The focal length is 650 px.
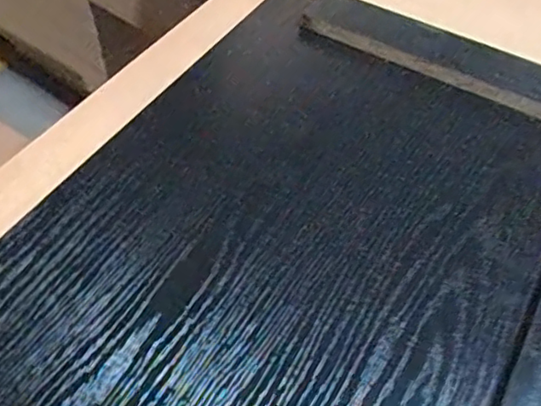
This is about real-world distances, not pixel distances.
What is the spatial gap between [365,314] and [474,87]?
0.786 ft

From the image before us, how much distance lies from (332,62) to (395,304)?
271 millimetres

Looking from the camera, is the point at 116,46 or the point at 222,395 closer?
the point at 222,395

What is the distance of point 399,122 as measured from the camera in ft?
1.829

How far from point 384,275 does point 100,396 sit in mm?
202

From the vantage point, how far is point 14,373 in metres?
0.401

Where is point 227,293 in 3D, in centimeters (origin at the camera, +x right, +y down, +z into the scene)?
(-3.0, 6.3, 44.7)

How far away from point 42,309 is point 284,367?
166mm

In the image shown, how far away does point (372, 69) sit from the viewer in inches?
23.57

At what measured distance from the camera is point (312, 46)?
0.630 meters

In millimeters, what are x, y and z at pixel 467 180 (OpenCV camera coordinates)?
(152, -17, 496)

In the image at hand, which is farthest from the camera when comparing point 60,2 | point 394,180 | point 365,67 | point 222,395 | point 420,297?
point 60,2

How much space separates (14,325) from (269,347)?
167 millimetres

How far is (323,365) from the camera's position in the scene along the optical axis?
407 millimetres

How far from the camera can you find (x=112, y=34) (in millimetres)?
1430

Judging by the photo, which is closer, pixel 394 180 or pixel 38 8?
pixel 394 180

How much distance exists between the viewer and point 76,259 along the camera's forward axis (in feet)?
1.518

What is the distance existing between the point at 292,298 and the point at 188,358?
80 millimetres

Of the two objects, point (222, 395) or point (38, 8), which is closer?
point (222, 395)

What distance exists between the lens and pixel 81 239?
476 mm

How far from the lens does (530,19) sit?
0.779 metres

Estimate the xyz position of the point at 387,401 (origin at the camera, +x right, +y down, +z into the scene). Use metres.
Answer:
(0.071, 0.121, 0.394)

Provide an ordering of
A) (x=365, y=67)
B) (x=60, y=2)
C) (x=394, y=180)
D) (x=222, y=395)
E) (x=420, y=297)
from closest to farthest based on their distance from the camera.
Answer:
(x=222, y=395) < (x=420, y=297) < (x=394, y=180) < (x=365, y=67) < (x=60, y=2)
